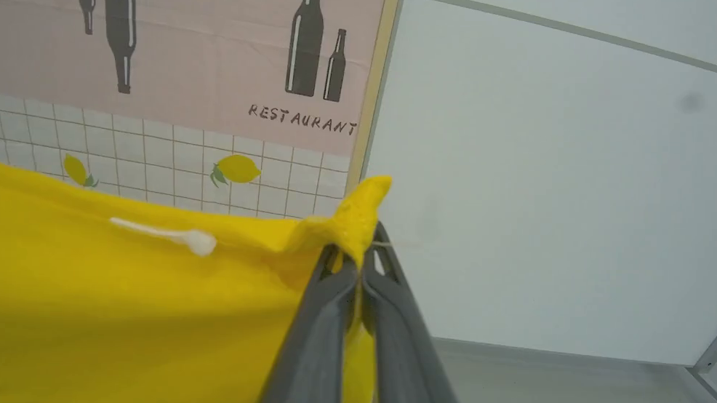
Checking: how far is the partition at column 568, row 172 from my camera right now?
Answer:
about 0.819 m
At what distance from the camera does the spot at column 710, row 217 appear?
Answer:
about 0.884 m
If I'm looking through this camera, how far away is the spot at column 633, row 47?
Answer:
about 0.712 m
What's the straight distance from the spot at column 710, row 217 over to the partition at column 568, row 172?
Answer:
about 0.408 m
I want to know how far the spot at column 633, row 47 is from the spot at column 713, row 37.
Answer:
about 0.167 m
Give me the depth of the spot at column 613, row 233.
Answer:
about 0.891 m
how much deeper in the frame is the spot at column 601, row 372 than the spot at column 658, row 241
Answer:
about 0.217 m
